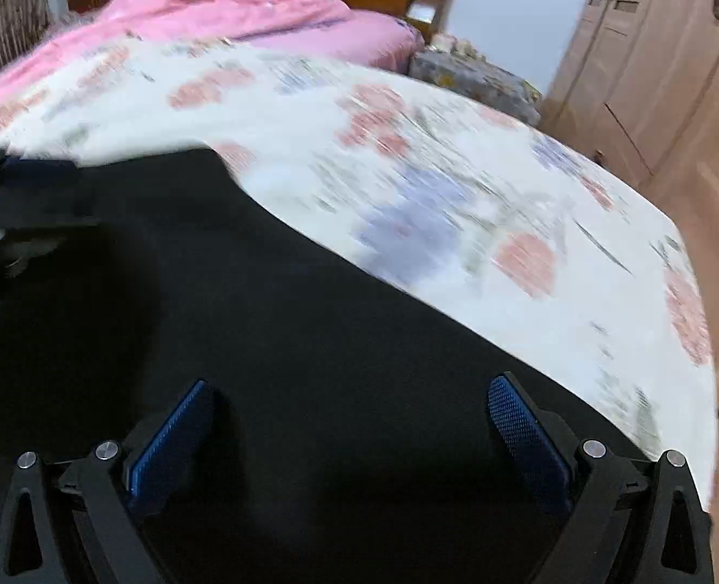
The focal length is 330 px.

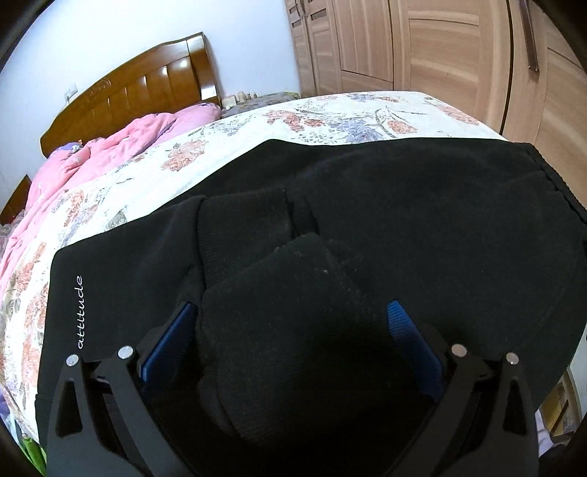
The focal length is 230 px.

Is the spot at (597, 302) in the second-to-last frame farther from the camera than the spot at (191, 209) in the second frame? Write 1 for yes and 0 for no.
1
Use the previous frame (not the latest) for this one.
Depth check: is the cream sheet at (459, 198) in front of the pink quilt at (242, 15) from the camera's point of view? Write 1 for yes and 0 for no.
1
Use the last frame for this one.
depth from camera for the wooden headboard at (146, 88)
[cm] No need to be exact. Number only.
103
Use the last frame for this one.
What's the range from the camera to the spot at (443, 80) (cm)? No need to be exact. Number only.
34
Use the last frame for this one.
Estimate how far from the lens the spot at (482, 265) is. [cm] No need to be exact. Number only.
11
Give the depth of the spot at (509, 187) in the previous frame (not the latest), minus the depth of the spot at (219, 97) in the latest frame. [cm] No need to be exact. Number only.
-111
